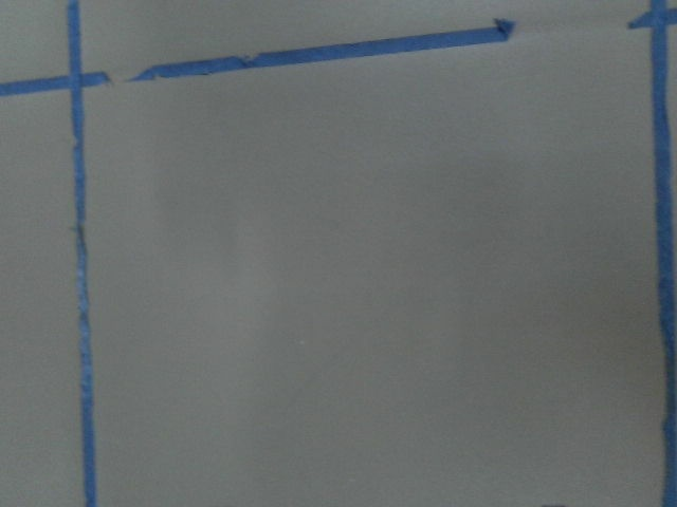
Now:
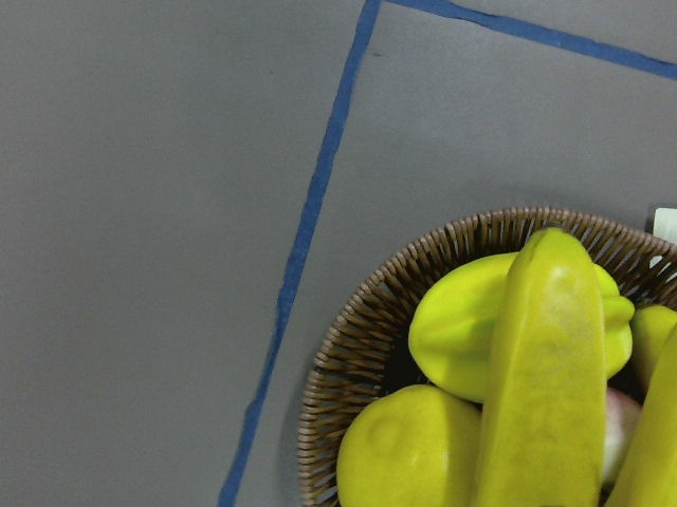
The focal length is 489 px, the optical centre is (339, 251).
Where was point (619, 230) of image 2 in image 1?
out of view
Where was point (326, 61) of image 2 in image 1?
[634, 98]
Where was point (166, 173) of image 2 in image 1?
[521, 245]
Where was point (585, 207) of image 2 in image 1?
out of view
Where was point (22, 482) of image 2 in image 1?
out of view
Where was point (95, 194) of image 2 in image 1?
[465, 283]
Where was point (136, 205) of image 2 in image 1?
[504, 281]
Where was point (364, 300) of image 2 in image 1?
out of view
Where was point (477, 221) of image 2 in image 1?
out of view
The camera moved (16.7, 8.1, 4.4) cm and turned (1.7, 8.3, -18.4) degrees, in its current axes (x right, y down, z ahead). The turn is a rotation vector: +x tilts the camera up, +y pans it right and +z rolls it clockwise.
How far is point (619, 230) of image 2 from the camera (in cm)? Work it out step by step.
In image 1: out of view, so can't triangulate
Depth by eye: about 23.8 cm
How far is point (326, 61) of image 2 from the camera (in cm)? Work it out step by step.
In image 1: (634, 98)
Lens distortion: small
With the camera's turn undone = (634, 98) rotated by (-1.7, -8.3, 18.4) degrees = (571, 206)
Parallax in x = 571 - 326 = 245 px
Pixels from centre = 571 - 339 = 232 px
Depth = (focal length * move right - pixels from centre * move ahead) / parallax = (489 * 16.7 - 232 * 4.4) / 245 = (8166.3 - 1020.8) / 245 = 7145.5 / 245 = 29.2 cm
